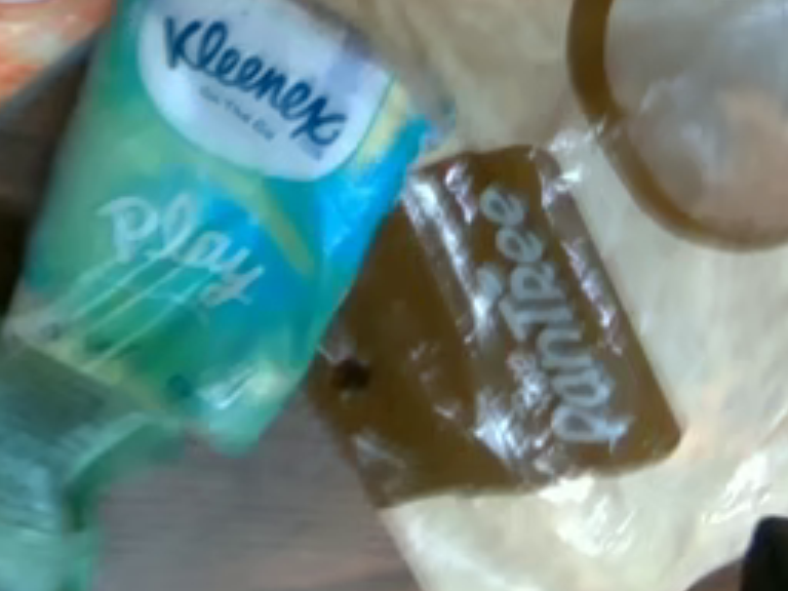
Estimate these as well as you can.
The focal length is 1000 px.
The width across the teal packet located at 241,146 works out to five centimetres.
